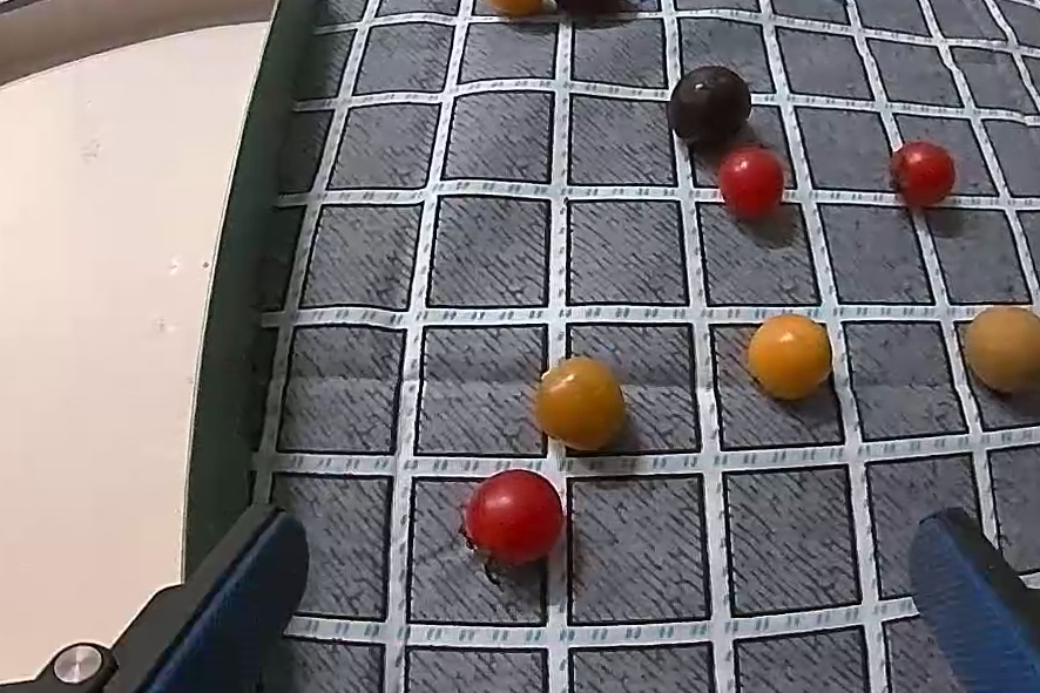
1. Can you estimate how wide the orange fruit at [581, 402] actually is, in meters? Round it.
0.02m
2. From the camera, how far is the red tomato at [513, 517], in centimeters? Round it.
15cm
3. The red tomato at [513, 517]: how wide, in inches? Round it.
1in
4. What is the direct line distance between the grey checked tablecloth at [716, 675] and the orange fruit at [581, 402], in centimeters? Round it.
7cm
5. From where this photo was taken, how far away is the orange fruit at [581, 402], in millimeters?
169mm
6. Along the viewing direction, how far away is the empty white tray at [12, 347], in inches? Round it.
7in
